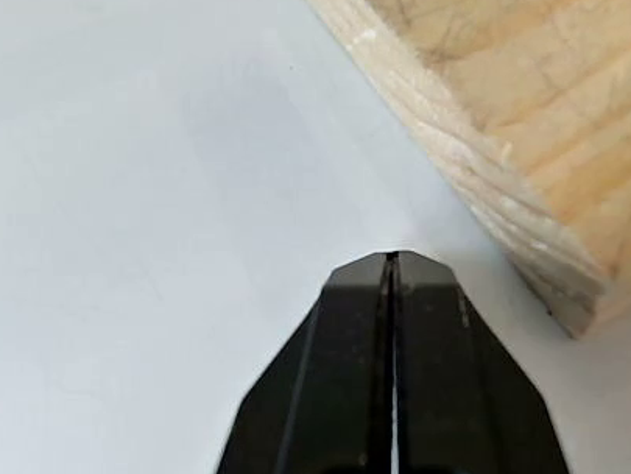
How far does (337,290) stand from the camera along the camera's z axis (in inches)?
2.98

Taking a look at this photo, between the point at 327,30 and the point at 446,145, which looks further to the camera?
the point at 327,30

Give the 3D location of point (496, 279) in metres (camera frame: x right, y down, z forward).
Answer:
(0.041, 0.010, 0.101)

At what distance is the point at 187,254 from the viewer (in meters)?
0.117

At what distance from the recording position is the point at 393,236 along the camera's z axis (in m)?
0.110

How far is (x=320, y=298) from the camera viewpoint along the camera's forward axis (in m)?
0.075

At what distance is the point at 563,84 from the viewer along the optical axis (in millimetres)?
85

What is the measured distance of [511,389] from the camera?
0.195 ft

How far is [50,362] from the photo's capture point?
4.41 inches

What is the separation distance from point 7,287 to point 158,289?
0.118 feet

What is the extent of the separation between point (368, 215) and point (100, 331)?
6.5 cm

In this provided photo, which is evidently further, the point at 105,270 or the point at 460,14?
the point at 105,270

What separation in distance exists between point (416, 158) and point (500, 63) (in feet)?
0.110

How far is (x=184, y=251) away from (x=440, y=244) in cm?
6.0

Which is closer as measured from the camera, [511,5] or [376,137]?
[511,5]

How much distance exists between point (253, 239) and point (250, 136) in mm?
30

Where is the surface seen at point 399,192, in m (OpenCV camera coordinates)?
(0.021, -0.011, 0.115)

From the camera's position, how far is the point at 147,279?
116mm

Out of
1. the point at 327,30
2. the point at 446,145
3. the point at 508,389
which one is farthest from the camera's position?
the point at 327,30

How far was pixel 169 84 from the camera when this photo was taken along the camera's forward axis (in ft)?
0.463

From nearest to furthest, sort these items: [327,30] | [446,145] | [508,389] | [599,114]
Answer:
[508,389], [599,114], [446,145], [327,30]

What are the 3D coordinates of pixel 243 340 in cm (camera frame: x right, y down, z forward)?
(-1.5, 2.2, 10.6)

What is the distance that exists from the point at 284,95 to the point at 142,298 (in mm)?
64
